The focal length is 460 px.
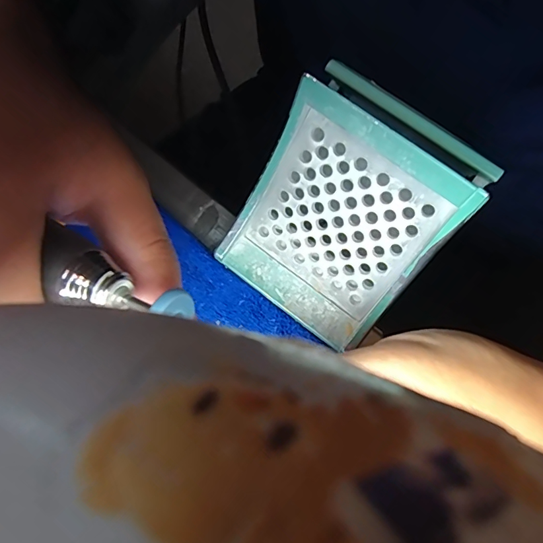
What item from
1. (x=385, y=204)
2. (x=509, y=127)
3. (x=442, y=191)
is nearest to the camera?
(x=442, y=191)

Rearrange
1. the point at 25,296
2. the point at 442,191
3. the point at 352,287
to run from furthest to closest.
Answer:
the point at 352,287 > the point at 442,191 > the point at 25,296

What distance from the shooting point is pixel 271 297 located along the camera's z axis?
20.1 cm

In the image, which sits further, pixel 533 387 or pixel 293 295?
pixel 293 295

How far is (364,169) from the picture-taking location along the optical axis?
17.1 cm

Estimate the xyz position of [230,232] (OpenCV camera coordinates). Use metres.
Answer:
(-0.018, -0.017, 0.200)

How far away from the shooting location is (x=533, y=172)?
251 millimetres

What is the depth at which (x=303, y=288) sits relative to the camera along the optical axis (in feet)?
0.664

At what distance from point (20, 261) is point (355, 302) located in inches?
5.15

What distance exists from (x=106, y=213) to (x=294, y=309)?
0.307 ft

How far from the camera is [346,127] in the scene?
15.9 centimetres

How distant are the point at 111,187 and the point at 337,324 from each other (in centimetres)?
11.0

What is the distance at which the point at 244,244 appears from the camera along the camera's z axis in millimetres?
206

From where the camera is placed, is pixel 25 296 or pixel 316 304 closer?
pixel 25 296

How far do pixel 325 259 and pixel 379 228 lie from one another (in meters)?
0.028

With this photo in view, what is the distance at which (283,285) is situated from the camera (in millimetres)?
202

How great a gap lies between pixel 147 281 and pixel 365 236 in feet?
0.302

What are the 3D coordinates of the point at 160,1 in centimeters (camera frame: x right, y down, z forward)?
(-7.1, -17.3, 29.1)

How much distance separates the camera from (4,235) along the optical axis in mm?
108

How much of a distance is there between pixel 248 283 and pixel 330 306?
0.038m

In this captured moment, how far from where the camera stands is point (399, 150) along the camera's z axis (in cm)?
15.3

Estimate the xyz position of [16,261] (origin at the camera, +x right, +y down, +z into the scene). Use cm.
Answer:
(-6.2, -0.2, 11.0)
